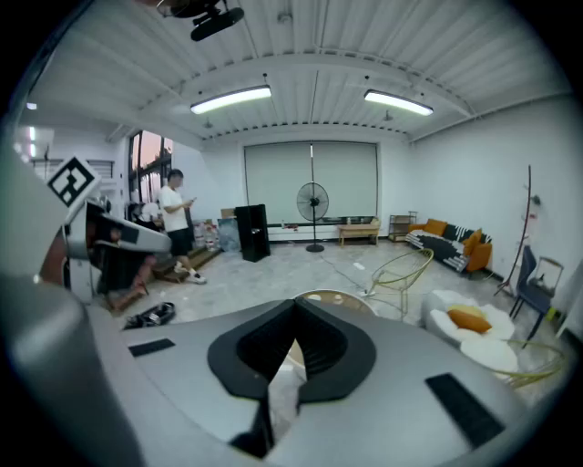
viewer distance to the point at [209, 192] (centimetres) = 329
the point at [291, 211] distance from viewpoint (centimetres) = 353
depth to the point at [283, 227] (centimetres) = 348
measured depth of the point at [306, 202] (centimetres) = 279
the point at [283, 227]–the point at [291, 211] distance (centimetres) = 47
